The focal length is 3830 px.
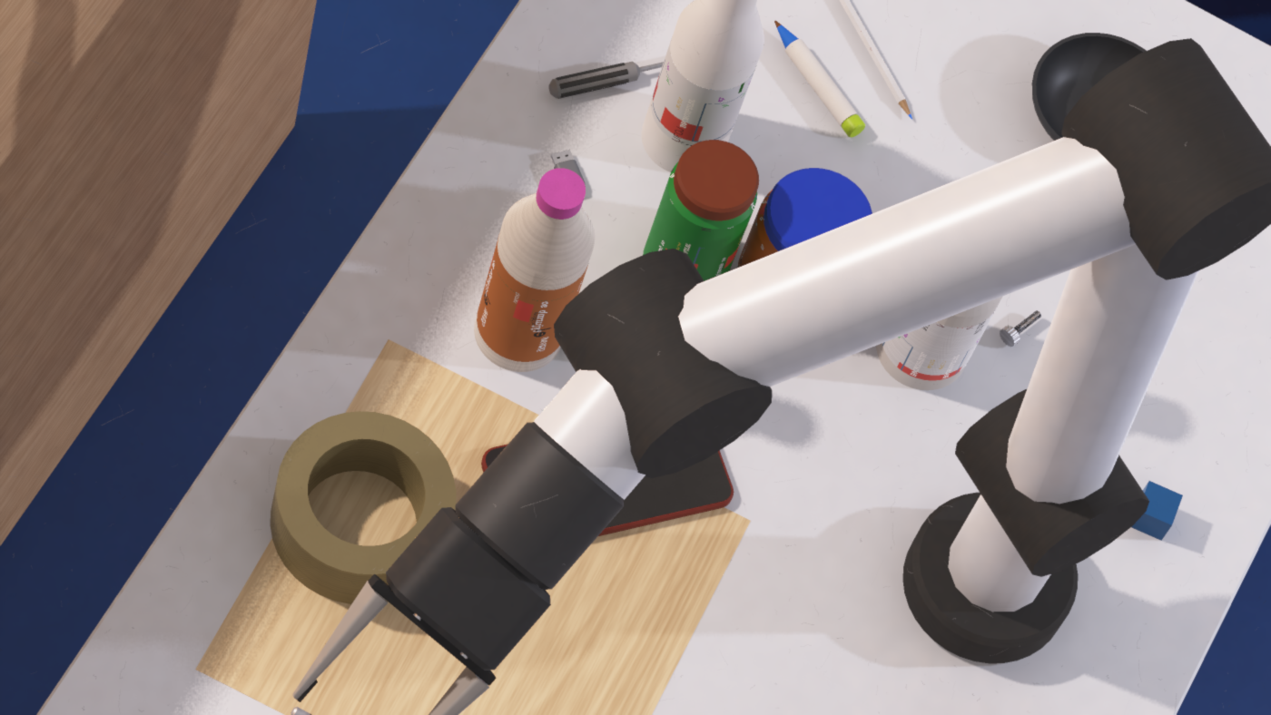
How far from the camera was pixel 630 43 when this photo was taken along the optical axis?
2.709 m

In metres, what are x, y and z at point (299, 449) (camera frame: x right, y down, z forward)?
(-0.216, 0.059, 2.466)

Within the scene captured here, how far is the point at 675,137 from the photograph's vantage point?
262.7cm

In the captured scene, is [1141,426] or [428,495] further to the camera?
[1141,426]

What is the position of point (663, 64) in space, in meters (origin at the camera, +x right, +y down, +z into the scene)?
(0.019, -0.199, 2.602)

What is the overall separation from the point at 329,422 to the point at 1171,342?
23.84 inches

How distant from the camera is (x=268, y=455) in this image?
2514 millimetres

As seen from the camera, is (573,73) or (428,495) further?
(573,73)

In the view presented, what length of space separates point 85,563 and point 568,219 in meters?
1.062

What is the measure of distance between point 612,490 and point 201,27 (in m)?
1.096

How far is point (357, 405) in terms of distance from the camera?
2542mm

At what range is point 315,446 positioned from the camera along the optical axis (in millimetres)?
2469

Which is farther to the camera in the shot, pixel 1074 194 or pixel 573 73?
pixel 573 73

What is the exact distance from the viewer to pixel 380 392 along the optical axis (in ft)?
8.362

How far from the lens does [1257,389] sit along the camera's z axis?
266.5 centimetres

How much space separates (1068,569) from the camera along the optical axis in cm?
253.5

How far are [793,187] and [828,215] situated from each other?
3.1cm
